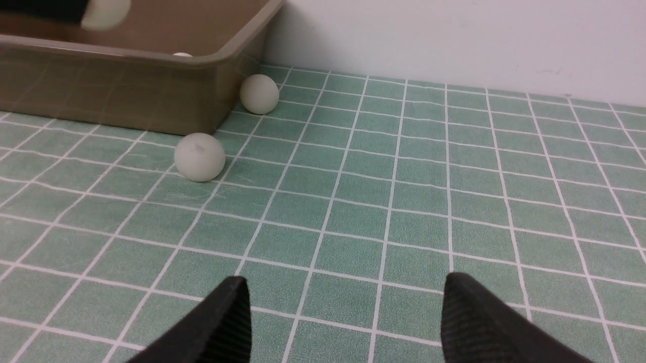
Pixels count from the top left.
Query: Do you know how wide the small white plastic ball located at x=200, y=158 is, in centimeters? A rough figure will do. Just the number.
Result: 4
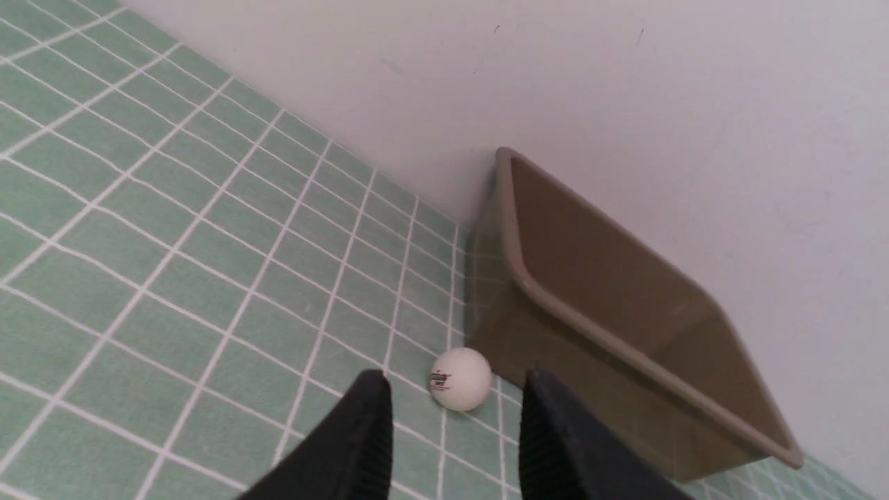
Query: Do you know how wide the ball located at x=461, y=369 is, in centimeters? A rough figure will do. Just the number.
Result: 4
